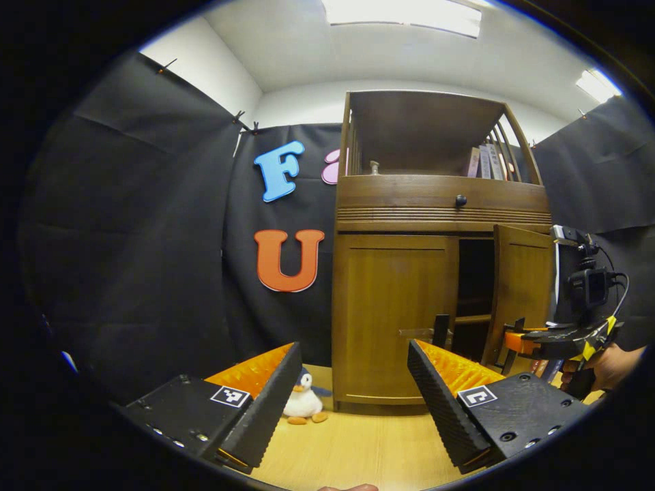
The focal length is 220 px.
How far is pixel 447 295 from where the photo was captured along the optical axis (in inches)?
16.71

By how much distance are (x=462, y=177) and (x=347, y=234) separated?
33.4 cm

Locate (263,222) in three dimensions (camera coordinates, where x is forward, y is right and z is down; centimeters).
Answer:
(103.0, -31.4, -12.5)

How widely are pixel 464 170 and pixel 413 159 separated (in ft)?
0.91

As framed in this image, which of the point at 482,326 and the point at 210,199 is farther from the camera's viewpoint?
the point at 210,199

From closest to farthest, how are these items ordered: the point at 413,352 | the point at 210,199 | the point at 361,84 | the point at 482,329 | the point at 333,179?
the point at 413,352 → the point at 482,329 → the point at 210,199 → the point at 333,179 → the point at 361,84

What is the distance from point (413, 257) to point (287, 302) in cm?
70.7

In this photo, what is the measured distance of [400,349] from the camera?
444 mm

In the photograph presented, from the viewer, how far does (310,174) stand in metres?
1.06

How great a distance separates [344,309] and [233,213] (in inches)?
31.09

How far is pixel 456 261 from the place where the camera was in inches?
16.71

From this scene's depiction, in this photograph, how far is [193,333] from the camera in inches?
27.61

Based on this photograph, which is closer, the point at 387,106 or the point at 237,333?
the point at 387,106

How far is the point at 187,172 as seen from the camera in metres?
0.73

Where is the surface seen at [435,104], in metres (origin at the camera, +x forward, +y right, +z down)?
(0.594, 0.384, -0.624)

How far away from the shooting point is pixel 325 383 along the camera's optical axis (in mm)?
724

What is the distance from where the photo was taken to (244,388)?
81mm

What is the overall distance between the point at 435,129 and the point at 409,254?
71.3cm

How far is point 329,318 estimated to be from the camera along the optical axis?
94.8 centimetres

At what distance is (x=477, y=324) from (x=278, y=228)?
0.92 meters

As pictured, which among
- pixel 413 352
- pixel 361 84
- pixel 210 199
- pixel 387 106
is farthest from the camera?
pixel 361 84

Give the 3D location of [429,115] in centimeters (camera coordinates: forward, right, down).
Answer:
(66.1, 38.3, -60.4)

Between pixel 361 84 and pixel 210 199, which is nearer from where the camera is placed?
pixel 210 199
